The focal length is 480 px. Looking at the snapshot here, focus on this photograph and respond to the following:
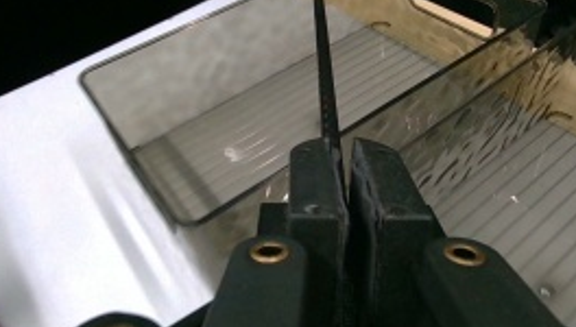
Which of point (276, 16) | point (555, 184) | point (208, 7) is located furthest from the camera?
point (208, 7)

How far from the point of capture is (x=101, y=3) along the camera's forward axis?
690 millimetres

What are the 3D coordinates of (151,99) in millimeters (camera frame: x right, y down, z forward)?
(-97, -46, 337)

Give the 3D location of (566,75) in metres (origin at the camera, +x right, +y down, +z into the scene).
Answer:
(0.180, -0.057, 0.302)

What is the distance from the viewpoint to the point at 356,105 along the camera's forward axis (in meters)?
0.352

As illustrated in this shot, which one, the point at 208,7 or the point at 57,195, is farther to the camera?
the point at 208,7

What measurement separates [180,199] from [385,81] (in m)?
0.179

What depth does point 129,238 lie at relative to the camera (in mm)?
301

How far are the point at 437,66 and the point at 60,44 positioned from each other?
54.6 cm

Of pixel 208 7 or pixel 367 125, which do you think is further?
pixel 208 7

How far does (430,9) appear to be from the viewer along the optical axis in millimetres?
377

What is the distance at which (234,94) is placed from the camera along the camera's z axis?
14.88 inches

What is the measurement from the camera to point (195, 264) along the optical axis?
26.8 centimetres

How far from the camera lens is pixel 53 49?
2.196 ft

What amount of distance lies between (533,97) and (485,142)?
0.150ft

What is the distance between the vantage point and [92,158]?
1.161 ft

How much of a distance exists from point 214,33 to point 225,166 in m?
0.097
